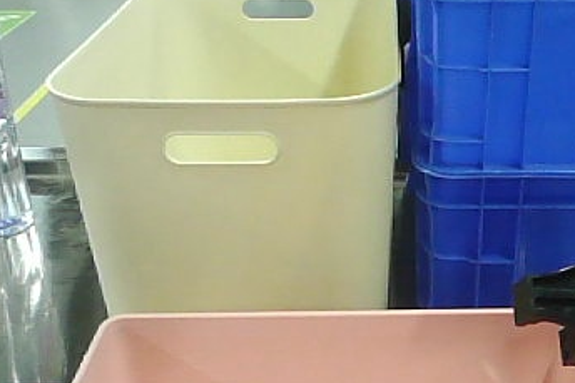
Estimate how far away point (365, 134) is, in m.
0.576
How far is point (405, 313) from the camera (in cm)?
56.0
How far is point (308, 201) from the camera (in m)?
0.593
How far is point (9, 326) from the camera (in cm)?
71.8
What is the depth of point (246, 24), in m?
0.893
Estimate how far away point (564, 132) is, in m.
0.598
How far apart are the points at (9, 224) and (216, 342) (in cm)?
40.4
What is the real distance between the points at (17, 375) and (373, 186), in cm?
33.0
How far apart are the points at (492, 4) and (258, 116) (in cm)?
17.5
